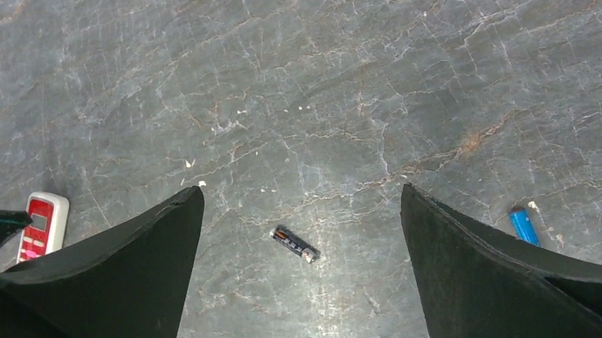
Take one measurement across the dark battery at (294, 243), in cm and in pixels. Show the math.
Real span ≈ 4.2 cm
Edge pixels: (274, 229), (315, 259)
Apparent span = √((315 − 274)² + (259 − 229)²) = 51 px
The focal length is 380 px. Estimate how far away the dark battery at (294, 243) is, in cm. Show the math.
Distance from the camera = focal length × real span / apparent span = 380 × 4.2 / 51 = 31.3 cm
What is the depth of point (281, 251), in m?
0.315
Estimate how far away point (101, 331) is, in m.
0.076
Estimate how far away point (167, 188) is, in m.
0.368
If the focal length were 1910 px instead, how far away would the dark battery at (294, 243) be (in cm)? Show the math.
Distance from the camera = focal length × real span / apparent span = 1910 × 4.2 / 51 = 157.3 cm
